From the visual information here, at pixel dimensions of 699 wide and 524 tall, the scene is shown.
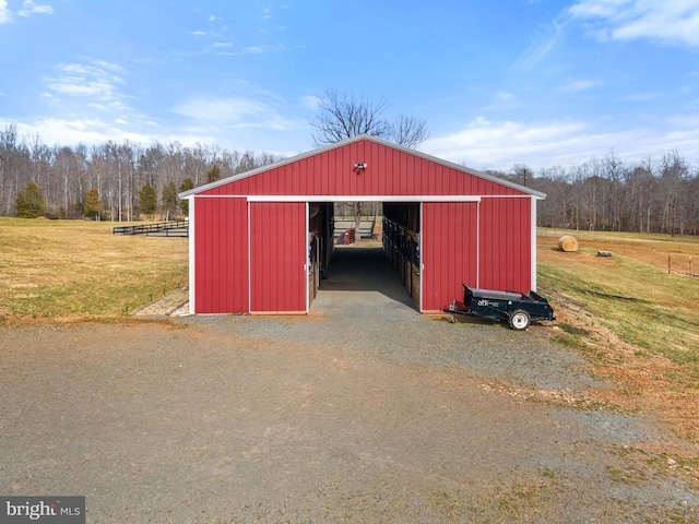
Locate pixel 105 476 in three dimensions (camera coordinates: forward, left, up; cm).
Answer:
(475, 250, -220)

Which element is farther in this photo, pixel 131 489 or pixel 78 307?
pixel 78 307

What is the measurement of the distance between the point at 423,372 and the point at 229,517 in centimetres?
477

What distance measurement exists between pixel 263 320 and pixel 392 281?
793cm

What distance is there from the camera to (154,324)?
11648mm

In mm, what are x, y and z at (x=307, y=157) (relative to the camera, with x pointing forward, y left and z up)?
(13070, 1185, 2939)

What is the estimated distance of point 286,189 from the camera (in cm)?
1303

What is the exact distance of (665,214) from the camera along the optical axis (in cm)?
5947

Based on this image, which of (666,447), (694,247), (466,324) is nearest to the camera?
(666,447)

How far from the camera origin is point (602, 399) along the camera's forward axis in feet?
23.4

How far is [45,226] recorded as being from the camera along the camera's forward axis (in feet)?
143

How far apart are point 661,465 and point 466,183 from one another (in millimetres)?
9148

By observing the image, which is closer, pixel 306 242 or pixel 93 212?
pixel 306 242

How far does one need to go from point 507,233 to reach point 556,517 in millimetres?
9830

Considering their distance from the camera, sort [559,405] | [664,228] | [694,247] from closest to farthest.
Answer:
[559,405] < [694,247] < [664,228]

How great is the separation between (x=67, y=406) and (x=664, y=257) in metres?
36.8

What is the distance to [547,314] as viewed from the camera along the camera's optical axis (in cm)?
1122

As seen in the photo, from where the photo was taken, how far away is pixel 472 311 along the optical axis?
11.5m

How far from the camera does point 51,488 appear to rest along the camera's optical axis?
4.52 m

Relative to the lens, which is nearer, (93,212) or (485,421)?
(485,421)

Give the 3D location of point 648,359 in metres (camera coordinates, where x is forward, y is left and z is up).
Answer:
(9.48, -6.11, -2.00)

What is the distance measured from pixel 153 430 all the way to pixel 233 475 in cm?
164

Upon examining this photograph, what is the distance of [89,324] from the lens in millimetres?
11648
